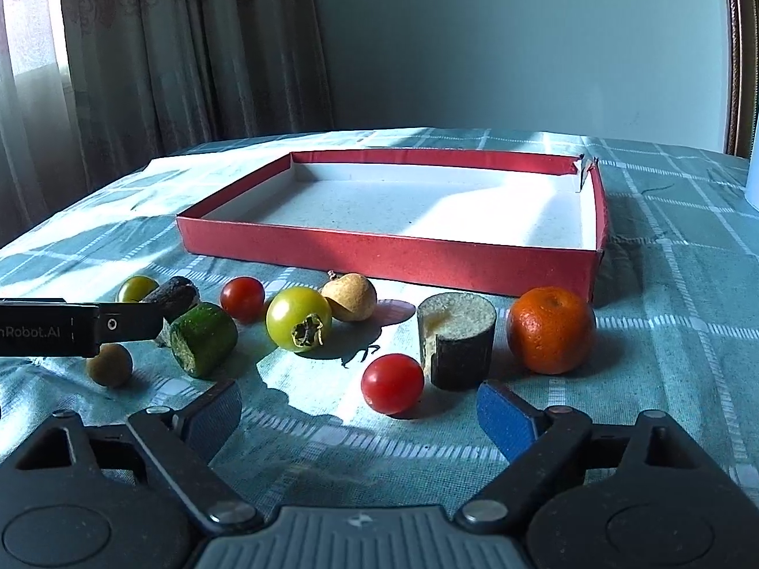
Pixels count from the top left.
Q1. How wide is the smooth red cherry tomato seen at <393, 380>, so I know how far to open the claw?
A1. 0.026 m.

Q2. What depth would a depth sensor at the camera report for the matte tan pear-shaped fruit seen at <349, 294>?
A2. 0.227 m.

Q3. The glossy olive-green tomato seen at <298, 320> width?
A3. 0.033 m.

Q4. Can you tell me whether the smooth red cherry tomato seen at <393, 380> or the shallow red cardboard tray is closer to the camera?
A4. The smooth red cherry tomato.

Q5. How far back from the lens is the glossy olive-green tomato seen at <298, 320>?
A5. 0.210 m.

